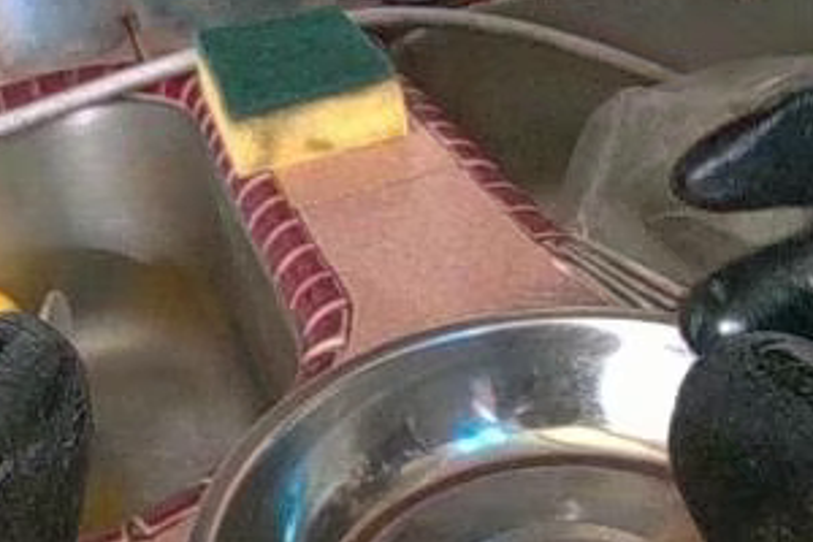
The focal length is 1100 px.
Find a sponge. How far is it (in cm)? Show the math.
Pixel: (299, 85)
Edge pixels: (212, 107), (388, 63)
Size in the image = sqrt((388 - 212)**2 + (107 - 63)**2) = 181 px
Physical size ~ 6.8 cm
Distance from the camera = focal length * physical size / size in the image = 1100 * 6.8 / 181 = 41.3 cm
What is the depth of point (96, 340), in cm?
57.6
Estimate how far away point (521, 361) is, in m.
0.257
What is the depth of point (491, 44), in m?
0.542
